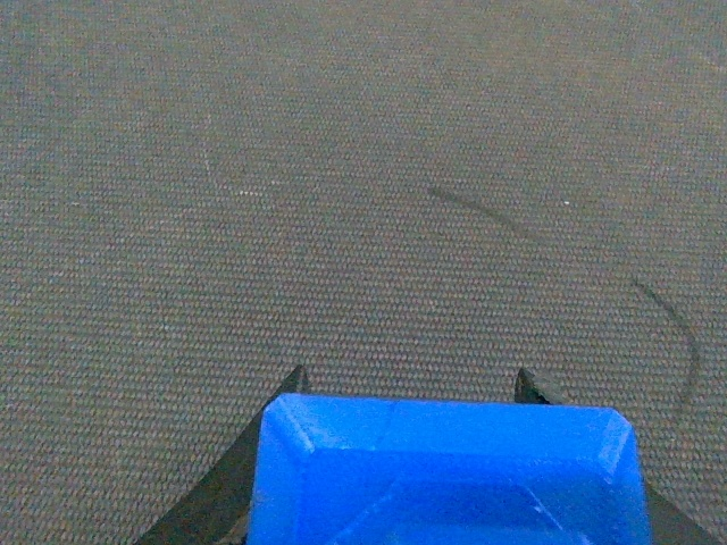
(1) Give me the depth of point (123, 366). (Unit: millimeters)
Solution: It's roughly 127 mm from the lens.
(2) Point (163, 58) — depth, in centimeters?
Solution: Its depth is about 18.0 cm.
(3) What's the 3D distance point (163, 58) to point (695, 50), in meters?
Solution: 0.215 m
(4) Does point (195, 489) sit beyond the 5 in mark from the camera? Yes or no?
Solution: No.
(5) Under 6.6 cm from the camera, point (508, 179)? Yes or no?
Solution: No.
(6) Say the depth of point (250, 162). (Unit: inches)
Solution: I'd estimate 6.2 in.
